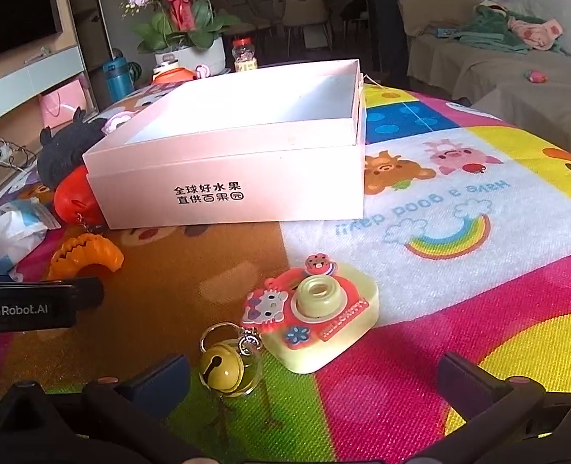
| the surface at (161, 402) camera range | 9.9 cm |
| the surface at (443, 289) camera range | 17.7 cm |
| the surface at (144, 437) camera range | 6.2 cm |
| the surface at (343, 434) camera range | 12.8 cm |
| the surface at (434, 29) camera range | 157.3 cm |
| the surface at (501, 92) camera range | 83.0 cm |
